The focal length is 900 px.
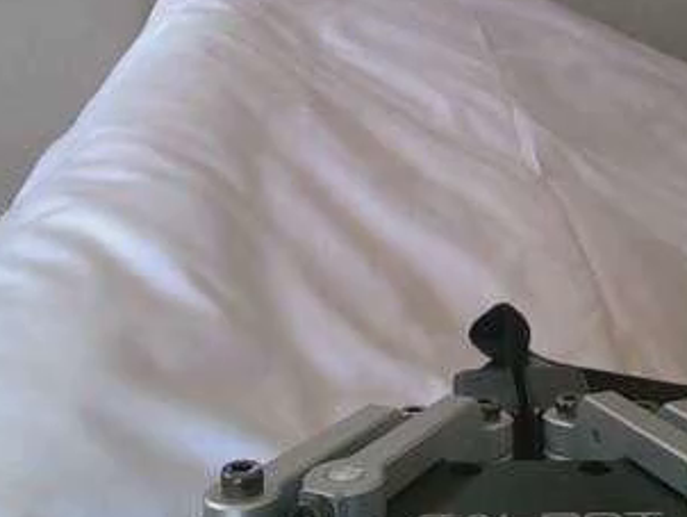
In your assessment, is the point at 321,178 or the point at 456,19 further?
the point at 456,19

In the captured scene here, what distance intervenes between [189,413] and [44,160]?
0.367 meters

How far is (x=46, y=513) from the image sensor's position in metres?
0.277

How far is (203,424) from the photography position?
1.070ft

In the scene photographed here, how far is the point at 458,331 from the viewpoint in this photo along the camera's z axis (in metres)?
0.456

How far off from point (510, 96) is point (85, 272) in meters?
0.509

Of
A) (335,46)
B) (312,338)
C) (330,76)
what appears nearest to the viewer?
(312,338)

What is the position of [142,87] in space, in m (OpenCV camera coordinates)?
(-0.132, -0.114, 0.609)

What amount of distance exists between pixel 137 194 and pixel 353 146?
0.184 meters

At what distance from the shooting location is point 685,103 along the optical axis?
1111 millimetres

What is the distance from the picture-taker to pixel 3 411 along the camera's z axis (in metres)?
0.314

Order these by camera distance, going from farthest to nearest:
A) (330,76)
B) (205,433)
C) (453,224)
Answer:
(330,76)
(453,224)
(205,433)

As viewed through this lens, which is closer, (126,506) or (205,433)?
(126,506)

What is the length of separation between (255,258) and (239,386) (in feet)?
0.340

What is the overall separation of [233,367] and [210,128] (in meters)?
0.222

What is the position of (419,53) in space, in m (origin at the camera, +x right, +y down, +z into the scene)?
(0.074, -0.199, 0.857)

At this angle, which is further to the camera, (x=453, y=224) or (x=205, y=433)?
(x=453, y=224)

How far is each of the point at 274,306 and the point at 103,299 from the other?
75 mm

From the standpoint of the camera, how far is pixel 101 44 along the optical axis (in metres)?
1.076

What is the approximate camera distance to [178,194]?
1.527 ft

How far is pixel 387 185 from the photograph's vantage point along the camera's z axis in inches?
22.33

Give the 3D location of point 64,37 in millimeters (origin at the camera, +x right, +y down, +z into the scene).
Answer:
(-314, -252, 1047)

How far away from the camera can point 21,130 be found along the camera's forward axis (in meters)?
0.834
